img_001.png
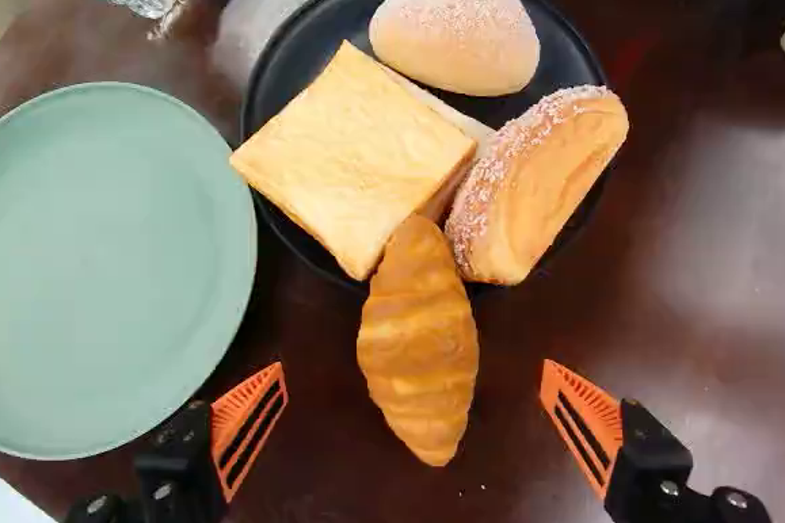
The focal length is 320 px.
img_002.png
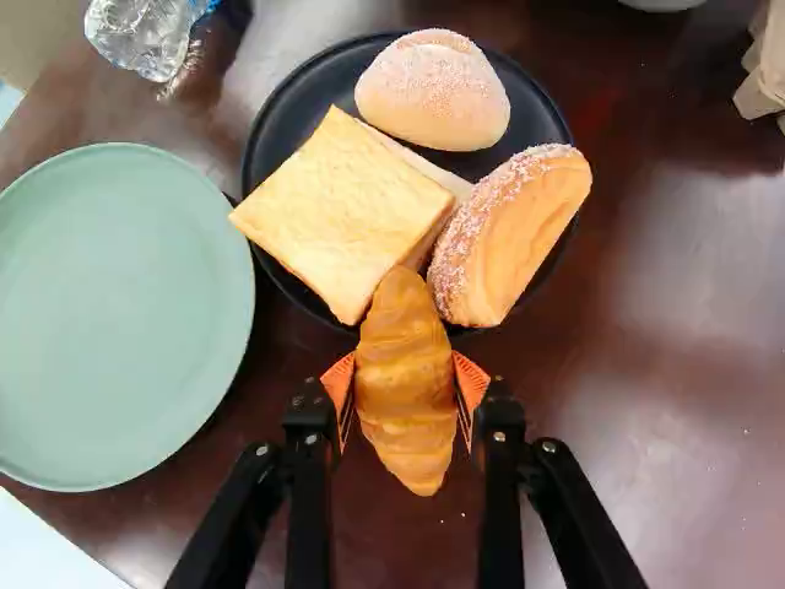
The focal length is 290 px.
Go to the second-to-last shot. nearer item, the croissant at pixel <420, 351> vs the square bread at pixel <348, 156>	the croissant
